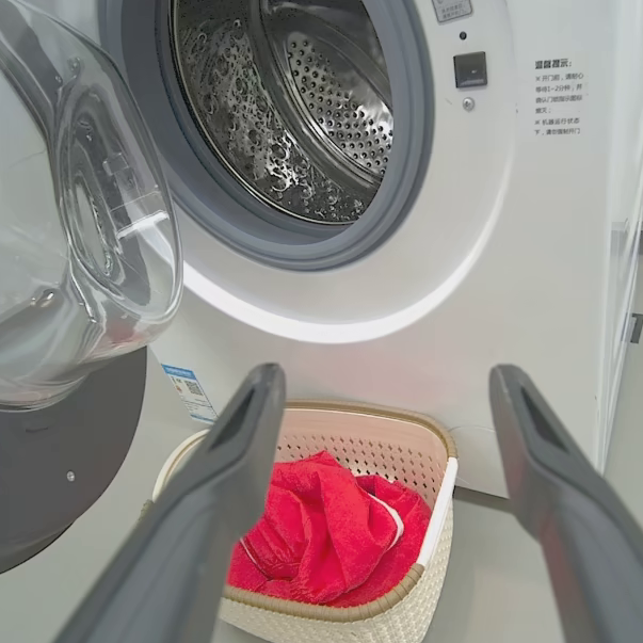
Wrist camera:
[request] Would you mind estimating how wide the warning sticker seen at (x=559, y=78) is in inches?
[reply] 1.4
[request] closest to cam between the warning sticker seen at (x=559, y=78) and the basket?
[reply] warning sticker
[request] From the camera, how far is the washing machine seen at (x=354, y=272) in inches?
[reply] 21.9
